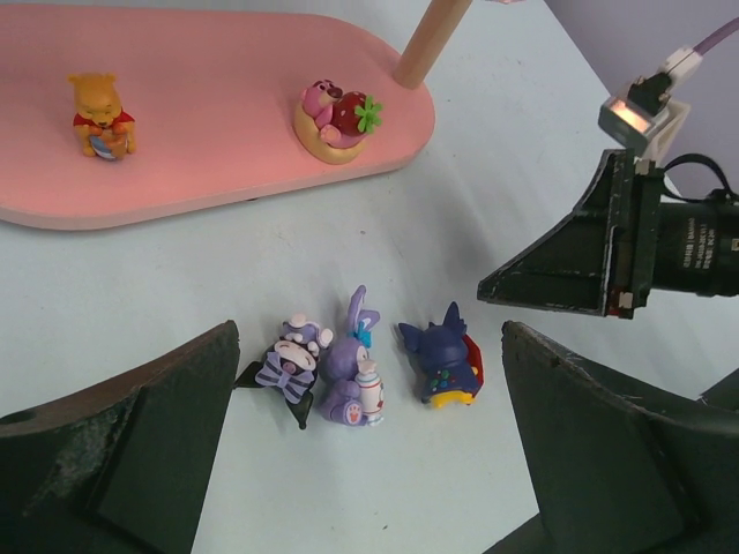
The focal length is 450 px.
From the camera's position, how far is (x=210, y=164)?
0.308 meters

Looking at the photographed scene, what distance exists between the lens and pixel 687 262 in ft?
0.867

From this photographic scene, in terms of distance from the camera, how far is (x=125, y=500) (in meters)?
0.083

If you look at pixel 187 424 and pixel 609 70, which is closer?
pixel 187 424

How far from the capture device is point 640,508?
73 millimetres

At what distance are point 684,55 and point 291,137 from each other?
0.870ft

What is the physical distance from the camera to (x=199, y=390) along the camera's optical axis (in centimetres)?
11.7

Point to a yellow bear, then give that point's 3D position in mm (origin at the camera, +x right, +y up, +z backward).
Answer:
(101, 112), at (-154, 95, -253)

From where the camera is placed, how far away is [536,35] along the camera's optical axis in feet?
2.235

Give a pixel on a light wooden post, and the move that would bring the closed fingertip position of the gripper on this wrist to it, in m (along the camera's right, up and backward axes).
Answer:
[430, 39], offset (0.052, 0.231, -0.247)

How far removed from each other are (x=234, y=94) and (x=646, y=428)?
0.352 meters

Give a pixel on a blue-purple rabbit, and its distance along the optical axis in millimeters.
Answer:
(352,374), 281 millimeters

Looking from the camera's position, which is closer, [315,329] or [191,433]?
[191,433]

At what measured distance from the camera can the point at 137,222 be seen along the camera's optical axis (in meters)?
0.298

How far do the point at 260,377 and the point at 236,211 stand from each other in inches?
5.33

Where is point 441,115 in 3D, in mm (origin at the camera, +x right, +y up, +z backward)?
(74, 179, -488)

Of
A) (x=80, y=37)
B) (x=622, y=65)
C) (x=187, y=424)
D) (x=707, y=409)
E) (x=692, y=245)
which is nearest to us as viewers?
(x=707, y=409)

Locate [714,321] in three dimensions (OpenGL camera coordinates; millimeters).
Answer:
(405, -48, -530)

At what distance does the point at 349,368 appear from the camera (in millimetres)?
280

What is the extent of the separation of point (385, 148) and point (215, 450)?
310 mm
